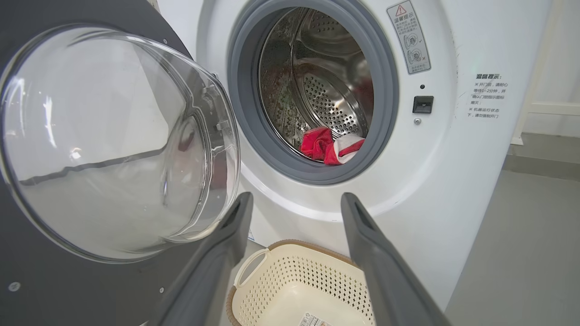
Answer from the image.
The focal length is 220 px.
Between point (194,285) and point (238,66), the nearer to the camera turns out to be point (194,285).
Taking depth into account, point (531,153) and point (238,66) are 117.3 centimetres apart.
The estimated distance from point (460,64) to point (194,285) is 31.2 centimetres.
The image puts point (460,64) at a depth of 23.1 centimetres.
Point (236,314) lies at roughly 45.3 centimetres from the camera.
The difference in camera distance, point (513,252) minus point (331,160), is 12.4 centimetres.
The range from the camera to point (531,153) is 85.8 centimetres.
